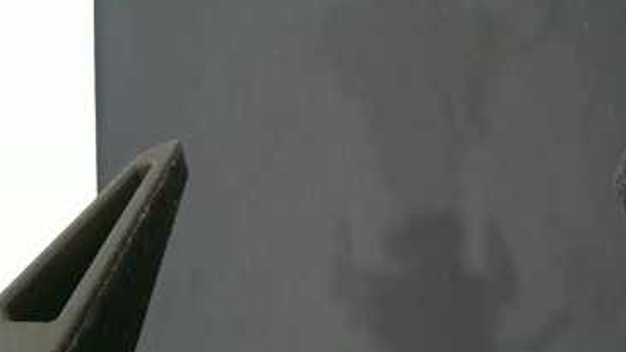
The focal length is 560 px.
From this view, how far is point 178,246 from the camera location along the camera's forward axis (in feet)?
1.468

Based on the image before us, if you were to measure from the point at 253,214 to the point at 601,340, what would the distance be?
0.271m

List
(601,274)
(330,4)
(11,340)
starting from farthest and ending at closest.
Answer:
(330,4), (601,274), (11,340)

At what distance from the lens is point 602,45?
0.385 meters

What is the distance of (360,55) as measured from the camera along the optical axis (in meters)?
0.421

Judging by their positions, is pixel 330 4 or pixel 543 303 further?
pixel 330 4

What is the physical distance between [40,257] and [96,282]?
0.015 metres

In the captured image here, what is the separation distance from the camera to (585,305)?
1.251 feet

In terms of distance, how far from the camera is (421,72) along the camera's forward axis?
41.1cm

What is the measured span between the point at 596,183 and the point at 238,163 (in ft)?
0.875

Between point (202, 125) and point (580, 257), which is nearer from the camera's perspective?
point (580, 257)

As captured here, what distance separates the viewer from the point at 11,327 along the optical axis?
3.03 inches

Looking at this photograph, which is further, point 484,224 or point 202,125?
point 202,125

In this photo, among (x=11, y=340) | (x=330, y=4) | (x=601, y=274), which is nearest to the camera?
(x=11, y=340)

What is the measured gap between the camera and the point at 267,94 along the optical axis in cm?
43.5

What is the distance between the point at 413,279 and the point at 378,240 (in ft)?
0.127

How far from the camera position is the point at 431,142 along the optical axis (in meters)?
0.408

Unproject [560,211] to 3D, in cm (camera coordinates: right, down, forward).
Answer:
(17.9, 2.5, 38.7)

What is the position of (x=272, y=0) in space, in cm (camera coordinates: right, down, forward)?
(-3.0, -13.7, 43.7)

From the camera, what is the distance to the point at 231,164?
0.440m

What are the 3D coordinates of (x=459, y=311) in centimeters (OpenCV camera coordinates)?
(10.8, 10.0, 40.0)

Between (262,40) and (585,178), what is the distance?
0.264 meters

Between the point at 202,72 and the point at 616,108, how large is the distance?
12.31 inches
